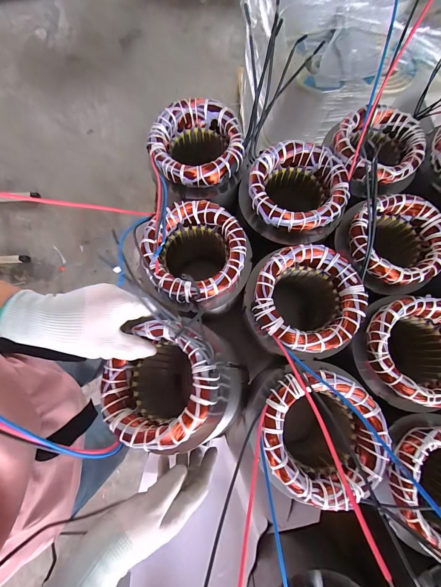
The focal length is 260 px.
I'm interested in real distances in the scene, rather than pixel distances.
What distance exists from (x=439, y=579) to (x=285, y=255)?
15.92 inches

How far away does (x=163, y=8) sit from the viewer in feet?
4.974

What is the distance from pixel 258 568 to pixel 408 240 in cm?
50.3

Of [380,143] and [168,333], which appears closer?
[168,333]

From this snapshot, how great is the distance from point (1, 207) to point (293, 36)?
1610 mm

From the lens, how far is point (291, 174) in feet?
1.355

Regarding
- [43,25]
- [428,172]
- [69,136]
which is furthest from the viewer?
[43,25]

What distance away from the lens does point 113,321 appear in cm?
28.6

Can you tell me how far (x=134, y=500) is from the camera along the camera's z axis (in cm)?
27.3

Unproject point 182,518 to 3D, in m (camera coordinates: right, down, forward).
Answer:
(-0.040, 0.240, 0.282)

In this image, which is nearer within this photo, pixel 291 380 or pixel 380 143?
pixel 291 380

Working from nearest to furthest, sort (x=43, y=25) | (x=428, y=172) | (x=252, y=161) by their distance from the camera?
(x=252, y=161), (x=428, y=172), (x=43, y=25)

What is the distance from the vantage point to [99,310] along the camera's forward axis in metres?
0.281

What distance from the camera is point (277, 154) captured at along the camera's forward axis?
1.224ft

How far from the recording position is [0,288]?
0.277m

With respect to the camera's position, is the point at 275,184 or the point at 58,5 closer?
the point at 275,184

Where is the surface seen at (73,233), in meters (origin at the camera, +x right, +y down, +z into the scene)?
(-0.795, -0.325, 1.428)

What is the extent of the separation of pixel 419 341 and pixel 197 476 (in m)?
0.358

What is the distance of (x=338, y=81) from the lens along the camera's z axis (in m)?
0.780

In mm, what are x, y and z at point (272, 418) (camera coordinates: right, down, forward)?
(56, 137, 288)

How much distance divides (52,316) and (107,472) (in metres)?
0.438

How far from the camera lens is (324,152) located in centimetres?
37.0

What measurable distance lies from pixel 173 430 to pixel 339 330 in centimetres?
21.5
